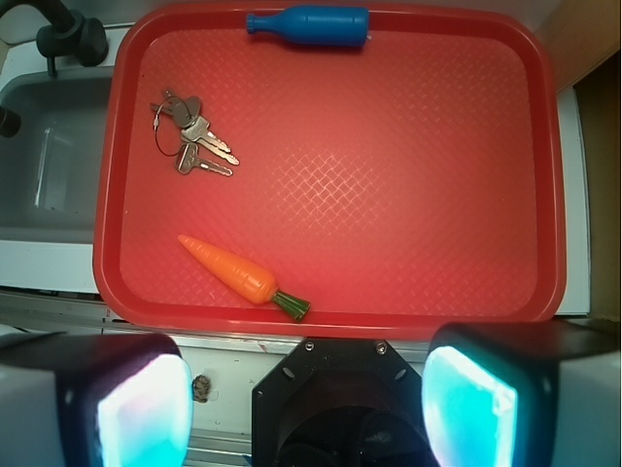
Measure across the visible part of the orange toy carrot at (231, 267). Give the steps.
Actual span ≈ 12.9 cm
Edge pixels: (182, 234), (303, 315)
Apparent span = √((303 - 182)² + (315 - 234)²) = 146 px
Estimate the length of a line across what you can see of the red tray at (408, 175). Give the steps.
Actual span ≈ 41.6 cm
Edge pixels: (103, 161), (561, 176)
Apparent span = √((561 - 103)² + (176 - 161)²) = 458 px
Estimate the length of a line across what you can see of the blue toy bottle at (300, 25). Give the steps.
Actual span ≈ 11.4 cm
Edge pixels: (246, 23), (368, 28)
Apparent span = √((368 - 246)² + (28 - 23)²) = 122 px
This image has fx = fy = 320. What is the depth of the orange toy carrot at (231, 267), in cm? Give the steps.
Depth = focal length · actual span / apparent span = 320 · 12.9 / 146 = 28.3 cm
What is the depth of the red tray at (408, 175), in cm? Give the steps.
Depth = focal length · actual span / apparent span = 320 · 41.6 / 458 = 29.1 cm
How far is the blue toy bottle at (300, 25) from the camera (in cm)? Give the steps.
Depth = focal length · actual span / apparent span = 320 · 11.4 / 122 = 29.9 cm
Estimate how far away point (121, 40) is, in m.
0.329
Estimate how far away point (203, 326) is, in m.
0.271
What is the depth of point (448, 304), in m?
0.274
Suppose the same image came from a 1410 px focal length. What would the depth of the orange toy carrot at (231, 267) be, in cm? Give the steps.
Depth = focal length · actual span / apparent span = 1410 · 12.9 / 146 = 124.6 cm
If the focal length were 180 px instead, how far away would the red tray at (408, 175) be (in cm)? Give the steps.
Depth = focal length · actual span / apparent span = 180 · 41.6 / 458 = 16.3 cm
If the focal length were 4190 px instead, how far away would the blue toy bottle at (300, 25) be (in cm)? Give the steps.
Depth = focal length · actual span / apparent span = 4190 · 11.4 / 122 = 391.5 cm
